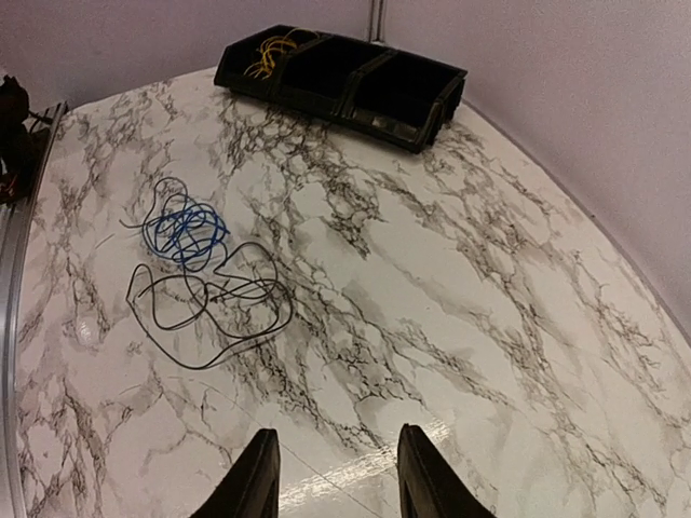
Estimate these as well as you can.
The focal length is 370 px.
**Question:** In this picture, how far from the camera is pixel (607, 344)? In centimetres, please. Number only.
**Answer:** 31.0

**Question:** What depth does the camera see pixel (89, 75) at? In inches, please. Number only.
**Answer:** 23.3

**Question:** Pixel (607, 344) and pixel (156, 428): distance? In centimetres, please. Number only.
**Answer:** 43.2

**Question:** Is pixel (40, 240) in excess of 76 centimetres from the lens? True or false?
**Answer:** false

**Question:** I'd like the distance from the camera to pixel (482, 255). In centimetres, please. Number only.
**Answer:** 37.6

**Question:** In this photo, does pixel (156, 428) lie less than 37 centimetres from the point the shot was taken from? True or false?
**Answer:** true

